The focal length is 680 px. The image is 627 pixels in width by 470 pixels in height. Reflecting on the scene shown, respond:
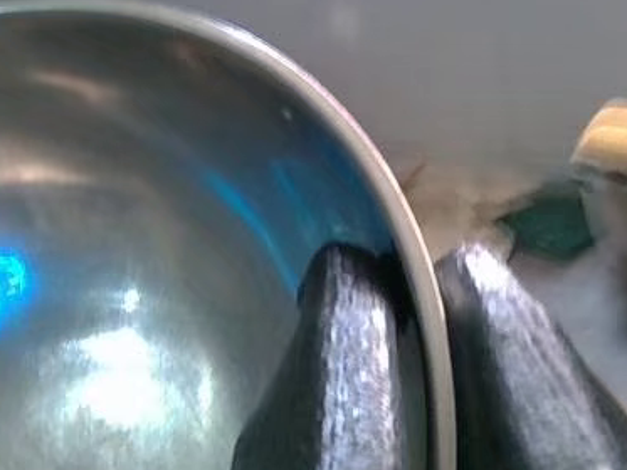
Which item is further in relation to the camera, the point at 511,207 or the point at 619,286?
the point at 511,207

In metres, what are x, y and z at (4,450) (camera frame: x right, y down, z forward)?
(-0.056, 0.039, 0.128)

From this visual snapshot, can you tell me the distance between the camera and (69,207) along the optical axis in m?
0.139

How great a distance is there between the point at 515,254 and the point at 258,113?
335mm

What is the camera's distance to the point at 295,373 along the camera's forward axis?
6.8cm

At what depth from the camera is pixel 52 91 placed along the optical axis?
0.131 metres

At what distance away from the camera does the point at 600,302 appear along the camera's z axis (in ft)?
1.134

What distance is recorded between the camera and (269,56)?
101mm

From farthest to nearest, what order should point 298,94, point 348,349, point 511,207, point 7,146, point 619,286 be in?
point 511,207, point 619,286, point 7,146, point 298,94, point 348,349

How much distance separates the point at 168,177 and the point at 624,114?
0.265m

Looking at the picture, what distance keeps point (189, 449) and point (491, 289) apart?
66 mm

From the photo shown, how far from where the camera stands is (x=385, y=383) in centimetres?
6.6

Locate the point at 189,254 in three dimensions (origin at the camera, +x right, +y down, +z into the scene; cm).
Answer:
(-2.4, 0.4, 13.1)

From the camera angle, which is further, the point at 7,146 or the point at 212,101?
the point at 7,146

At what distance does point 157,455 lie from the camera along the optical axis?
12.0cm

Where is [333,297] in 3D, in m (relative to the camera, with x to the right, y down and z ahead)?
(0.002, 0.007, 0.077)

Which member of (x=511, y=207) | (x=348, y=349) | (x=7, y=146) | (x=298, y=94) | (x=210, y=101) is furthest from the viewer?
(x=511, y=207)

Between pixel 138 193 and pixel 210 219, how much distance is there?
0.017 meters

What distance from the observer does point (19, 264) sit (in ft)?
0.459

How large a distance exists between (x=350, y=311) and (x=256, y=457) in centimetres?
1.9

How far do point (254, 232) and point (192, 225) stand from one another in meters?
0.014

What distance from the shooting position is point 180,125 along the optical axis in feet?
0.409

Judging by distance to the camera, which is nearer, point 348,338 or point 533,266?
point 348,338
